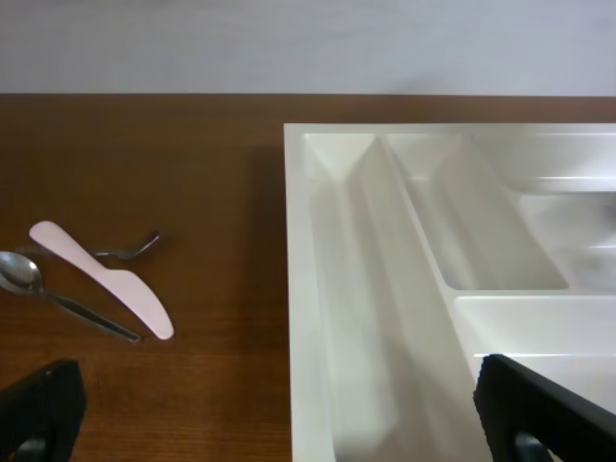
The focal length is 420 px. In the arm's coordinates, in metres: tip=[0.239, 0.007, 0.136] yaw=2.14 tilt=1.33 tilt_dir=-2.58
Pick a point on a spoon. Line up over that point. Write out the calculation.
Spoon: at (16, 271)
Going straight down, the gripper lands: below the image
Offset right in the image ≈ -0.199 m
Offset up in the image ≈ 0.168 m
Image right, in the arm's axes = (cos(yaw), sin(yaw)) = (cos(2.14), sin(2.14)) = (-0.539, 0.842)
Image up, in the arm's axes = (-sin(yaw), cos(yaw)) = (-0.842, -0.539)
Move = offset right × image right + offset up × image up = -0.199 × (-0.539, 0.842) + 0.168 × (-0.842, -0.539) = (-0.034, -0.258) m
Target = tip + move = (0.239, 0.007) + (-0.034, -0.258) = (0.205, -0.251) m
Distance to move = √((-0.034)² + (-0.258)²) = 0.260 m
Lined up before moving (within 0.02 m)? 0.260 ≥ 0.02, so no
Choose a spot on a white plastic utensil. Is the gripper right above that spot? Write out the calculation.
White plastic utensil: at (121, 281)
Going straight down, the gripper lands: below the image
Offset right in the image ≈ -0.120 m
Offset up in the image ≈ 0.166 m
Image right, in the arm's axes = (cos(yaw), sin(yaw)) = (cos(2.14), sin(2.14)) = (-0.539, 0.842)
Image up, in the arm's axes = (-sin(yaw), cos(yaw)) = (-0.842, -0.539)
Move = offset right × image right + offset up × image up = -0.120 × (-0.539, 0.842) + 0.166 × (-0.842, -0.539) = (-0.075, -0.191) m
Target = tip + move = (0.239, 0.007) + (-0.075, -0.191) = (0.164, -0.184) m
Distance to move = √((-0.075)² + (-0.191)²) = 0.205 m
Lined up (within 0.02 m)? 0.205 ≥ 0.02, so no
